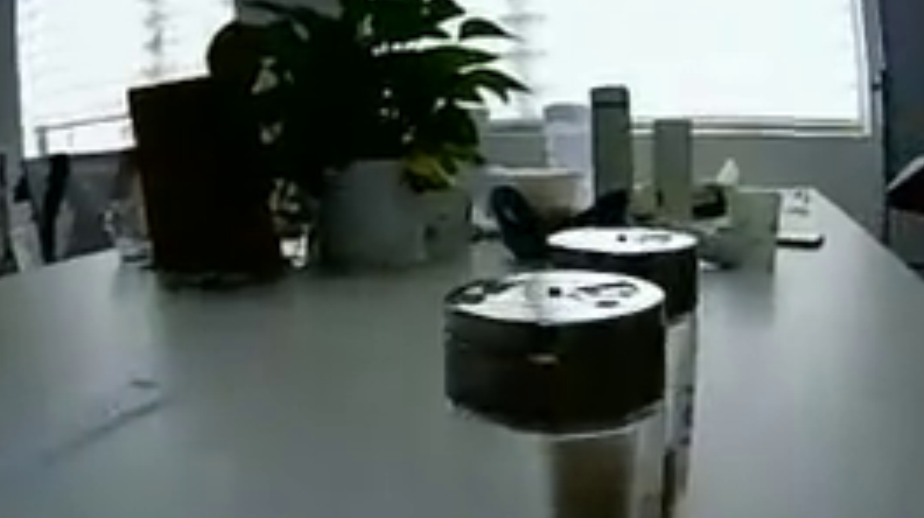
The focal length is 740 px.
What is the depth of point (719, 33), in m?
2.085
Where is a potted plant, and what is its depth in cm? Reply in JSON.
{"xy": [365, 96], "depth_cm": 87.0}
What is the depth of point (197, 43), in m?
3.175
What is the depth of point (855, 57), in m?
1.875
